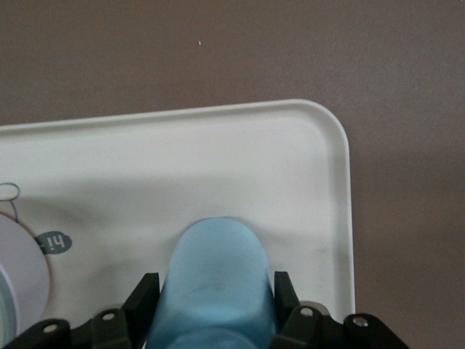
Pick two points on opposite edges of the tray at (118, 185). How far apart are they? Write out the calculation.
Physical size ≈ 22.0 cm
Edge pixels: (18, 221), (350, 208)
Size in the image = √((350 − 18)² + (221 − 208)²) = 332 px
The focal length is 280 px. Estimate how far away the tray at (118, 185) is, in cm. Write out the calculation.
Distance = focal length × physical size ÷ size in the image = 280 × 22.0 ÷ 332 = 18.6 cm
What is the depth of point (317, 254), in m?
0.194
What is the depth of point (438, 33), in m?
0.181
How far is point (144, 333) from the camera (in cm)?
13.0
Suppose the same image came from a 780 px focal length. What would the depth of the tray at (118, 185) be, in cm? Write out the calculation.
Distance = focal length × physical size ÷ size in the image = 780 × 22.0 ÷ 332 = 51.7 cm
